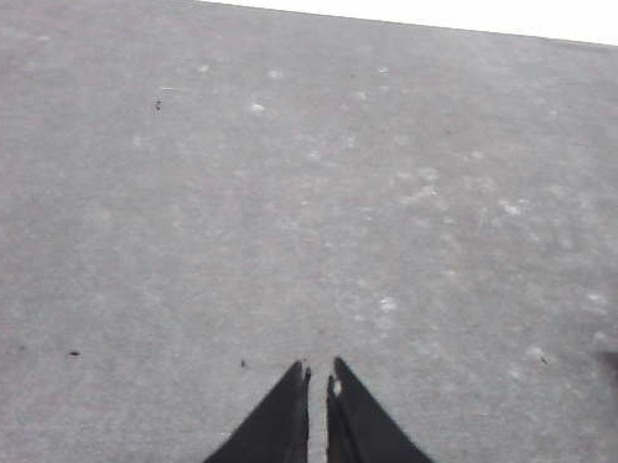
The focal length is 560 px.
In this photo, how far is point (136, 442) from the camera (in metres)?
0.219

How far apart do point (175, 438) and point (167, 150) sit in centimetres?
22.8

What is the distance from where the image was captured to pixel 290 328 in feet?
0.906

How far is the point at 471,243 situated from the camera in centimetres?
35.4

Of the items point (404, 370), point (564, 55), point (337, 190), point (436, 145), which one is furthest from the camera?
point (564, 55)

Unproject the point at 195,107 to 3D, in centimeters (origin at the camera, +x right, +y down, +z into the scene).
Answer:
(-9.1, -10.0, 45.7)

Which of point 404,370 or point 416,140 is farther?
point 416,140

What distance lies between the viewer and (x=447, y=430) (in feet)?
0.788

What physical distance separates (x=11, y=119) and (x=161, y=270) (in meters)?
0.194

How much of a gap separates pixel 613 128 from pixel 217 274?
422 mm

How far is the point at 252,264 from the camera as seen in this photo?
0.312 m

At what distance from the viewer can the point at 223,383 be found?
24.6 cm

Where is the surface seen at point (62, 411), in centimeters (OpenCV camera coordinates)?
(-9.8, 7.2, 22.6)

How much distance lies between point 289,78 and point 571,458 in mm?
398

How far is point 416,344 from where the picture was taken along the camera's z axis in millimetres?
278

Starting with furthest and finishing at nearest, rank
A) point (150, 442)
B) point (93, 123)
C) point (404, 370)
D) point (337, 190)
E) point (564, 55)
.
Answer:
point (564, 55) → point (93, 123) → point (337, 190) → point (404, 370) → point (150, 442)

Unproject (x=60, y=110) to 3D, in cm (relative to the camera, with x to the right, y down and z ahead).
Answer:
(-18.3, -8.9, 42.2)

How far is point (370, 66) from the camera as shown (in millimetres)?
582

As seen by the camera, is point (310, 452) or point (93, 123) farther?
point (93, 123)

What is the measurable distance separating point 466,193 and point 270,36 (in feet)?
1.050

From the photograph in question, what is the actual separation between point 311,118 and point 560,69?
0.348 m

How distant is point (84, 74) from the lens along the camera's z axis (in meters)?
0.475

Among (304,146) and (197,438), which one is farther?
(304,146)
